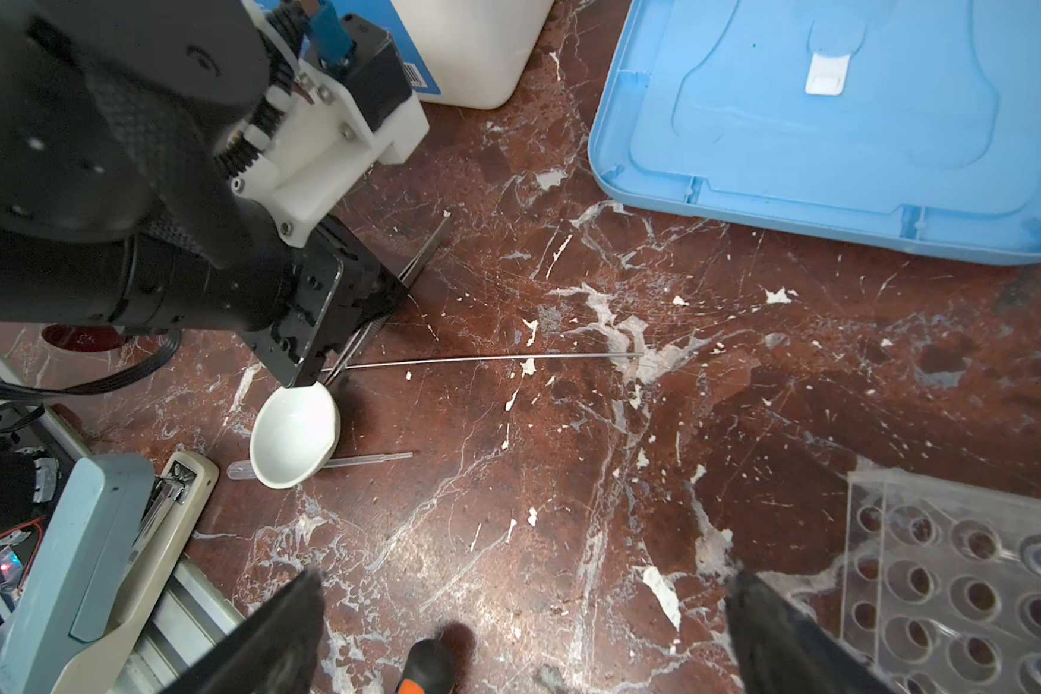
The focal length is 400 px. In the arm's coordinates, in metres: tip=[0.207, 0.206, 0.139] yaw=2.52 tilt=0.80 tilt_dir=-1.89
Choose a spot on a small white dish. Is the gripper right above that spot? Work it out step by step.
Small white dish: at (295, 434)
Spot straight below the gripper: (587, 530)
Error right in the picture ~ -0.190 m
Error up in the picture ~ 0.054 m
Picture right, in the arm's axes = (cos(yaw), sin(yaw)) = (cos(2.52), sin(2.52)) = (-0.813, 0.582)
Picture up, in the arm's axes = (-sin(yaw), cos(yaw)) = (-0.582, -0.813)
Move = error right * picture right + error up * picture up = -0.190 * (-0.813, 0.582) + 0.054 * (-0.582, -0.813) = (0.123, -0.154) m
Goal = tip + move = (0.207, 0.206) + (0.123, -0.154) = (0.330, 0.052) m
Distance to move = sqrt(0.123**2 + (-0.154)**2) = 0.197 m
Lined up (within 0.02 m)? 0.197 >= 0.02, so no
